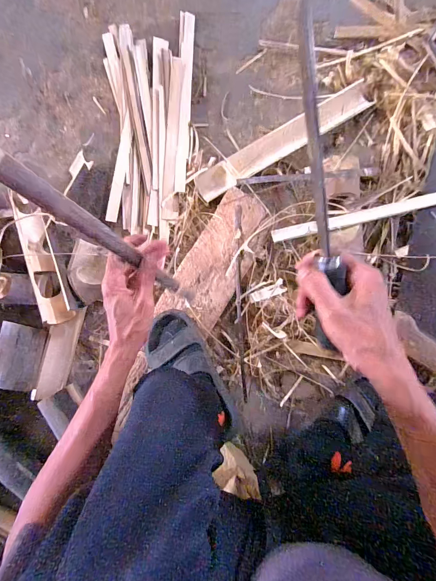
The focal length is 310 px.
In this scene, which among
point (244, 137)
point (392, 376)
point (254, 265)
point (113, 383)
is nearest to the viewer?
point (392, 376)

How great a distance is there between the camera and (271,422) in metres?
0.628

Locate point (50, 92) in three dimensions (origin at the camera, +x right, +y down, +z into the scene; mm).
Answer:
(-390, -455, 708)

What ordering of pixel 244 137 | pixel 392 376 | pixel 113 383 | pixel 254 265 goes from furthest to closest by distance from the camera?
pixel 244 137 > pixel 254 265 > pixel 113 383 > pixel 392 376

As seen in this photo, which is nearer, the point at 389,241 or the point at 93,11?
the point at 389,241

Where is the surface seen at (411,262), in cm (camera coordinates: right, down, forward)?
(36.1, -5.1, 63.1)

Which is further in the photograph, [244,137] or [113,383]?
[244,137]

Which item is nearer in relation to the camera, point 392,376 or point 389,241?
point 392,376

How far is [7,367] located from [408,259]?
2.630 feet

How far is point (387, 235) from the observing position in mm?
640

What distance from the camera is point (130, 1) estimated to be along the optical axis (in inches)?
28.82

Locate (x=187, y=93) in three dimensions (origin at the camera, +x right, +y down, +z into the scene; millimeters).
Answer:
(-70, -420, 684)

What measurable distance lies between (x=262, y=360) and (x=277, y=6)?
0.764 metres

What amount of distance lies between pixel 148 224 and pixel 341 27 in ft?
1.862

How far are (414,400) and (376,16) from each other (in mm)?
760

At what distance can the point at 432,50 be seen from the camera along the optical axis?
0.670 metres

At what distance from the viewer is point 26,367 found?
1.931 feet

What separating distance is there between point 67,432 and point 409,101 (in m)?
0.823

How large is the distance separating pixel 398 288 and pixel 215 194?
0.399 metres

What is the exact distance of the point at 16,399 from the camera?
0.600 m

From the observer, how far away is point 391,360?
293 mm

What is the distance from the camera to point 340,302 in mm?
301

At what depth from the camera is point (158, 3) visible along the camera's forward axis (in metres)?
0.728
